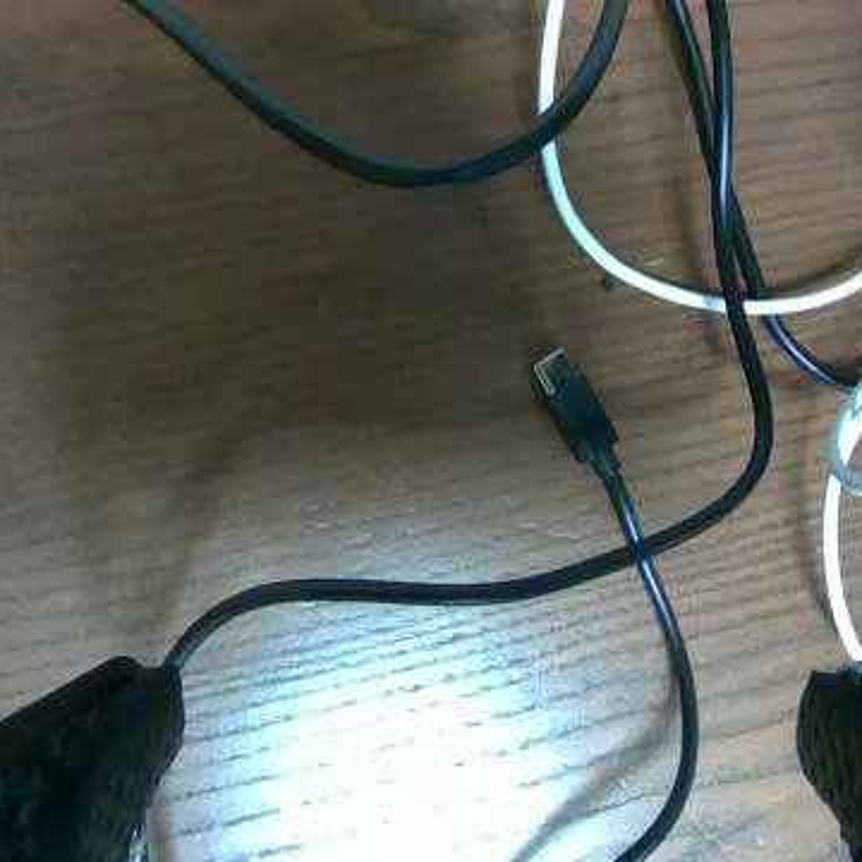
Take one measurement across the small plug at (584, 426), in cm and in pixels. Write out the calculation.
Physical size ≈ 2.6 cm
Edges: (547, 358), (607, 467)
Size in pixels = √((607 - 547)² + (467 - 358)²) = 124 px
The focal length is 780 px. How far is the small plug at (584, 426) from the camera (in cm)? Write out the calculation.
Depth = focal length × physical size / size in pixels = 780 × 2.6 / 124 = 16.4 cm
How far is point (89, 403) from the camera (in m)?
0.144
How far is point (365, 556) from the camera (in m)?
0.156
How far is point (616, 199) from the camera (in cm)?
16.5
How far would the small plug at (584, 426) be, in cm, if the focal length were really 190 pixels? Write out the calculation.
Depth = focal length × physical size / size in pixels = 190 × 2.6 / 124 = 4.0 cm
